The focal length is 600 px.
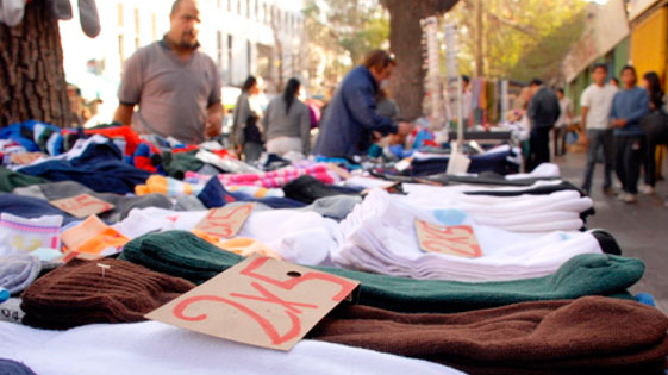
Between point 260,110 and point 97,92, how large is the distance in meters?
5.95

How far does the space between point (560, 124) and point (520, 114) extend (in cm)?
123

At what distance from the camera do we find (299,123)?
695 centimetres

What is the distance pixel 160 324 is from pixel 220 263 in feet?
0.89

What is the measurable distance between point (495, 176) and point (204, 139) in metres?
2.26

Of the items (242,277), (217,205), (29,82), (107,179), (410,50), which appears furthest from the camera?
(410,50)

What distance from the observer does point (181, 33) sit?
374 cm

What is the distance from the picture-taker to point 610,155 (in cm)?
813

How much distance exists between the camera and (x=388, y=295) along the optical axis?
107 cm

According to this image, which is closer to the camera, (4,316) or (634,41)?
(4,316)

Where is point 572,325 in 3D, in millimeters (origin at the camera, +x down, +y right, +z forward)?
(194, 334, 841)

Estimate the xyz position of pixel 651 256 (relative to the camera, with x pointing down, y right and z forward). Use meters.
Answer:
(0.54, 2.49, 4.69)

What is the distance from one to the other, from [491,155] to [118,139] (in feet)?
6.58

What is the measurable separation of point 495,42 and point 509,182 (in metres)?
31.5

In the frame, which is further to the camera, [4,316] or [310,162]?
[310,162]

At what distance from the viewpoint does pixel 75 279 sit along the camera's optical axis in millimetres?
995

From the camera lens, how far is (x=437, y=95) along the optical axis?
7.32 meters

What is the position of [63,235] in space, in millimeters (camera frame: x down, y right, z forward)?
(134, -759, 1696)

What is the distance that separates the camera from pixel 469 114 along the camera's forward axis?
767 centimetres

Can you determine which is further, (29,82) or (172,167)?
(29,82)

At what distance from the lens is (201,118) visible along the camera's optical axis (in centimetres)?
408

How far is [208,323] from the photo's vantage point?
0.85m

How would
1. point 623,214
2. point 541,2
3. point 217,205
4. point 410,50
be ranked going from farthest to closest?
point 541,2 → point 410,50 → point 623,214 → point 217,205
